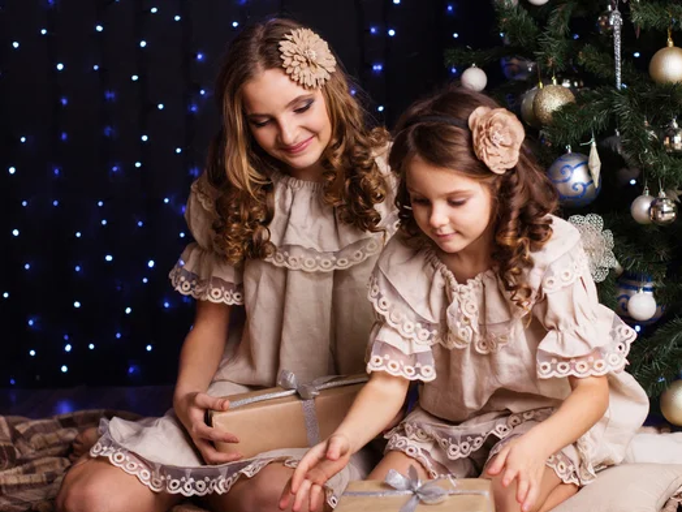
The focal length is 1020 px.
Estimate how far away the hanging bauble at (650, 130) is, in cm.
246.7
